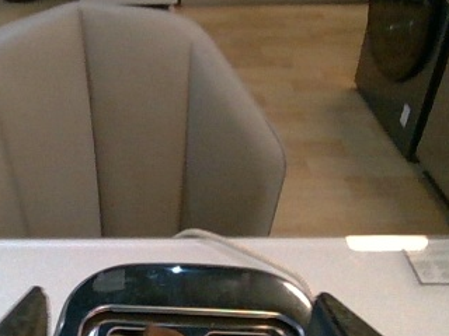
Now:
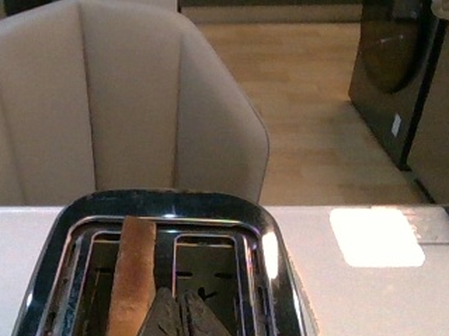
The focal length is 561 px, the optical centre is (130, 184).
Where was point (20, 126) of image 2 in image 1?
[18, 144]
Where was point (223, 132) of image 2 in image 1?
[236, 148]
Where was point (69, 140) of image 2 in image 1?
[71, 157]
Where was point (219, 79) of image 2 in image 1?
[232, 91]
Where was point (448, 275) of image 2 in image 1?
out of view
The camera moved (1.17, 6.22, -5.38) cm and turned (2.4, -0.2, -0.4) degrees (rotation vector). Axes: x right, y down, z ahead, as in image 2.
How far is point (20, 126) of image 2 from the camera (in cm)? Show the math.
Same point in image 1: (18, 144)
Lens distortion: small
With the camera's turn undone = (18, 144) rotated by (-2.4, 0.2, 0.4) degrees = (20, 167)
Shift in y = 167 - 126 = 41 px
Pixels from centre = 167 - 184 = -17 px
Depth = (focal length * move down - pixels from centre * move ahead) / shift = (561 * 6.22 - (-17) * (-5.38)) / 41 = (3489.42 - 91.46) / 41 = 3397.96 / 41 = 82.9 cm
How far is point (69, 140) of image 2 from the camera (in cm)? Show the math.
Same point in image 1: (71, 157)
Lens distortion: small
With the camera's turn undone = (71, 157) rotated by (-2.4, 0.2, 0.4) degrees = (73, 180)
Shift in y = 180 - 140 = 40 px
Pixels from centre = 180 - 184 = -4 px
Depth = (focal length * move down - pixels from centre * move ahead) / shift = (561 * 6.22 - (-4) * (-5.38)) / 40 = (3489.42 - 21.52) / 40 = 3467.9 / 40 = 86.7 cm
